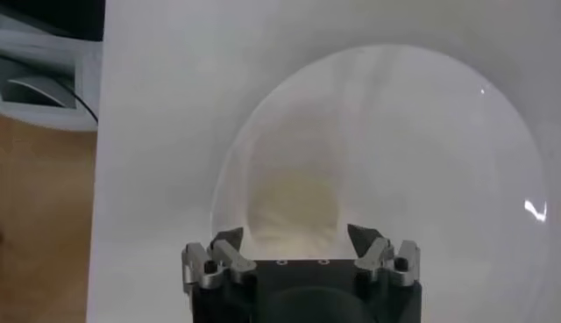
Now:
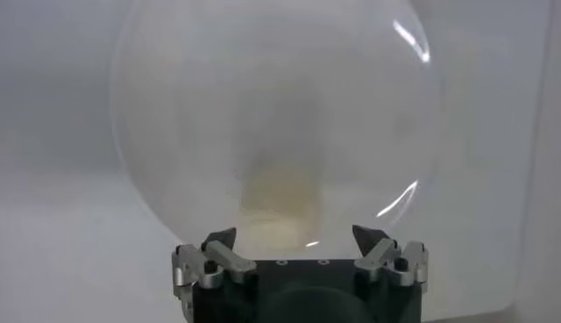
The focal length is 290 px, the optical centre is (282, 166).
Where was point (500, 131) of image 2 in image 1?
out of view
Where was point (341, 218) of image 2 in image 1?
out of view
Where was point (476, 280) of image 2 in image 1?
out of view
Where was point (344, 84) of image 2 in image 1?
[439, 193]
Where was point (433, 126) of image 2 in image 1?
[540, 239]
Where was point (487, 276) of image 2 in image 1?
out of view
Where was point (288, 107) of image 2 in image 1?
[380, 218]
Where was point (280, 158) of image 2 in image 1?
hidden
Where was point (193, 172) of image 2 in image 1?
hidden
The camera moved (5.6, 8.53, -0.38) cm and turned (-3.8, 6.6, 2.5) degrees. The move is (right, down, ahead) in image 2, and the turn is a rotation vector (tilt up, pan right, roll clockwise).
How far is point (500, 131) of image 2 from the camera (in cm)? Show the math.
In image 1: out of view, so can't triangulate
Estimated depth ≈ 35.9 cm
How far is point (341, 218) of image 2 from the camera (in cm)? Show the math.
In image 1: out of view, so can't triangulate
Estimated depth ≈ 31.5 cm
